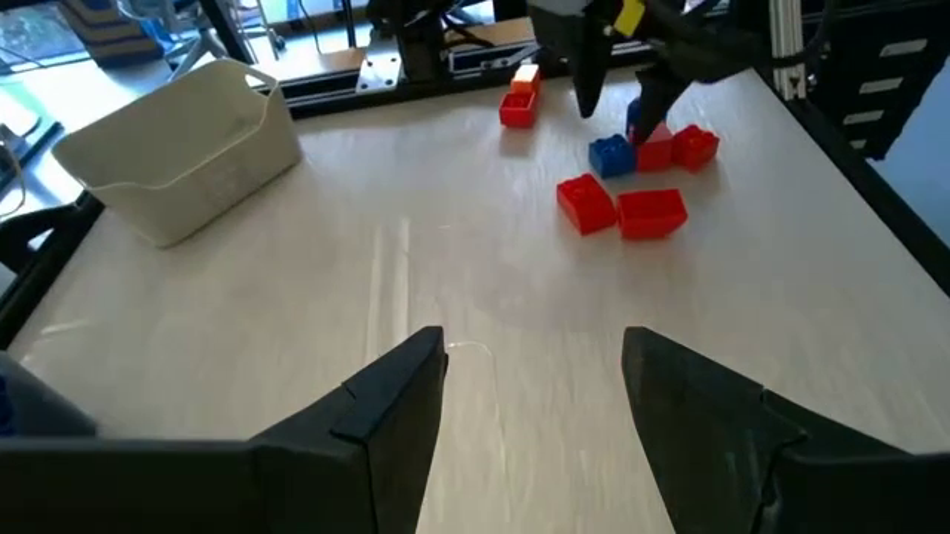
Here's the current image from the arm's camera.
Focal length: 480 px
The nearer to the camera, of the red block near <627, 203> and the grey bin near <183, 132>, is the red block.
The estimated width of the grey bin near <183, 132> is 18.4 cm.
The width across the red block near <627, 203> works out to 4.9 cm.
